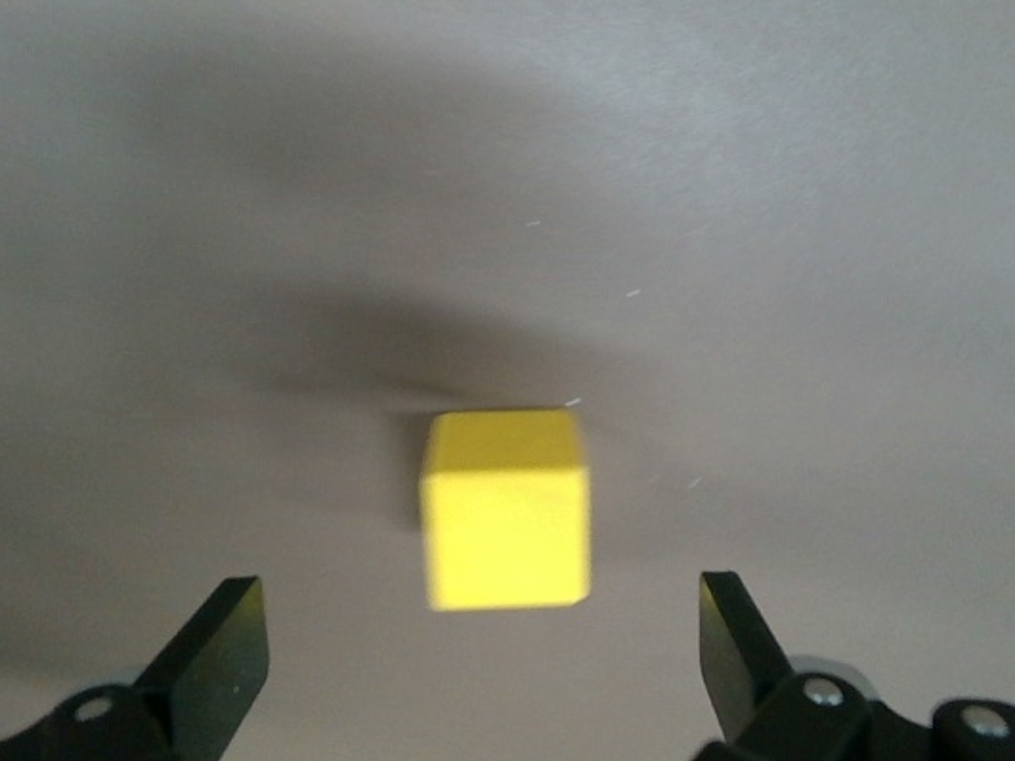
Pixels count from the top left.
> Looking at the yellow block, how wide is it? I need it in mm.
The estimated width of the yellow block is 53 mm.
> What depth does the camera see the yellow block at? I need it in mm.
Relative to the camera, the yellow block sits at a depth of 234 mm.
